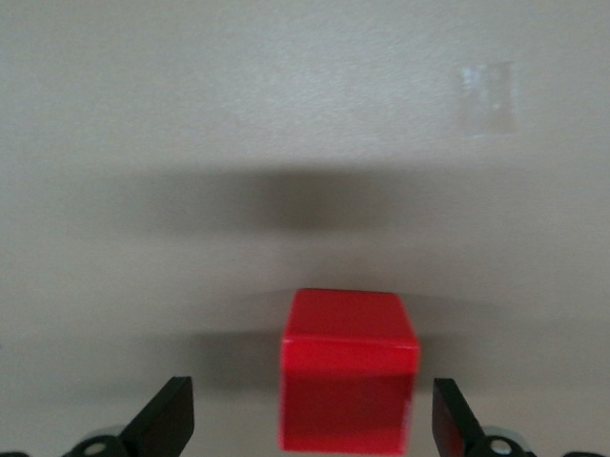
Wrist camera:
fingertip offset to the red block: right by 14 millimeters / up by 20 millimeters / back by 14 millimeters
